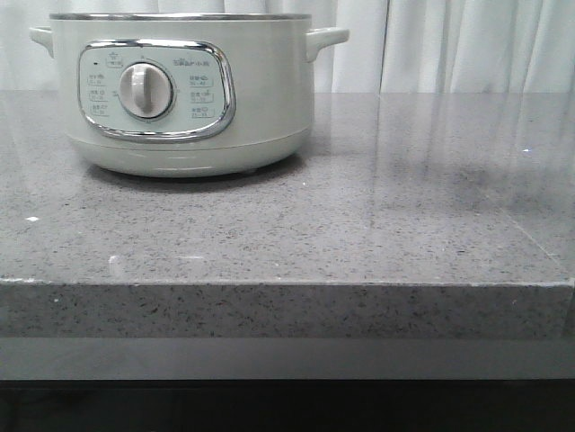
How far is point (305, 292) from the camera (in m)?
0.252
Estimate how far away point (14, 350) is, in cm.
29.2
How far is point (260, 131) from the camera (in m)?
0.368
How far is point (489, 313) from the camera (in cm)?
25.6
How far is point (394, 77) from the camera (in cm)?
82.2
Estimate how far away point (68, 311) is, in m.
0.258
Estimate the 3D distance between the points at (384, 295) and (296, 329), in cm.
5.5
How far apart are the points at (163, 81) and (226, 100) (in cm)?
4.7
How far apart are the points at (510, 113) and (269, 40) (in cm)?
68.6
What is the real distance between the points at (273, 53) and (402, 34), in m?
0.525
